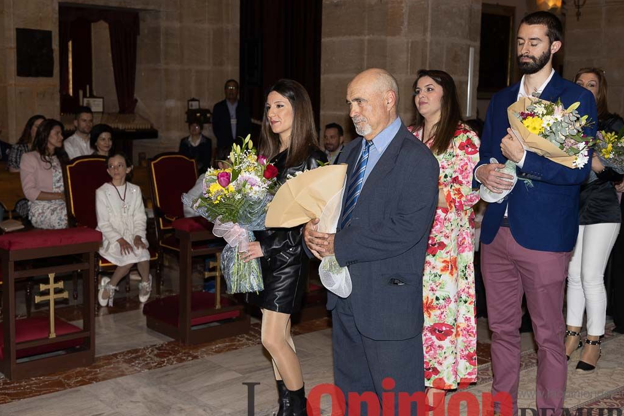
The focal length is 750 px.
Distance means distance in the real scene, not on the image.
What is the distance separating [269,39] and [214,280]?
749cm

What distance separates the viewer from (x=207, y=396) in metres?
4.19

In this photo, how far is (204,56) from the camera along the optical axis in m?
11.8

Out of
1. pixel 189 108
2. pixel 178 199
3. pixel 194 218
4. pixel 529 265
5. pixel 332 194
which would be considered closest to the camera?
pixel 332 194

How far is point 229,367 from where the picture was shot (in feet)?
15.3

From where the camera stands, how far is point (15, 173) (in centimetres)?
738

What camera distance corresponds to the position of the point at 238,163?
326 centimetres

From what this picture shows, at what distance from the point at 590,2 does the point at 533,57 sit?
7.88 metres

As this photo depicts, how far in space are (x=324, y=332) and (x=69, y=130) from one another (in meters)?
7.09

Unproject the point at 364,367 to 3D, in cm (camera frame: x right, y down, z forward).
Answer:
(20, 62, 292)

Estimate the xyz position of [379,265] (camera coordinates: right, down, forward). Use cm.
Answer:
(25, 21, 274)

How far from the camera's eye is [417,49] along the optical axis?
6900mm

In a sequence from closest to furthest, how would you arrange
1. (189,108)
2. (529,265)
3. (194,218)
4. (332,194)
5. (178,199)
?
(332,194)
(529,265)
(194,218)
(178,199)
(189,108)

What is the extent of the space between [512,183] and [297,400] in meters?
1.41

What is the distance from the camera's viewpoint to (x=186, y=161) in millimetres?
7096

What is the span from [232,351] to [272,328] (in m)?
1.60

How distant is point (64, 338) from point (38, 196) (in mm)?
2196

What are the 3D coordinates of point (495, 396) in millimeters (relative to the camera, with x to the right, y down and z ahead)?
(893, 918, 3682)

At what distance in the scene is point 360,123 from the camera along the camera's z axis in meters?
2.76

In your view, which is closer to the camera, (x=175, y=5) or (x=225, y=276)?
(x=225, y=276)

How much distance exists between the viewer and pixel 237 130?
10.5m

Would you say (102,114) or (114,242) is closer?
(114,242)

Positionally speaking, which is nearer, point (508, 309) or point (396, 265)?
point (396, 265)
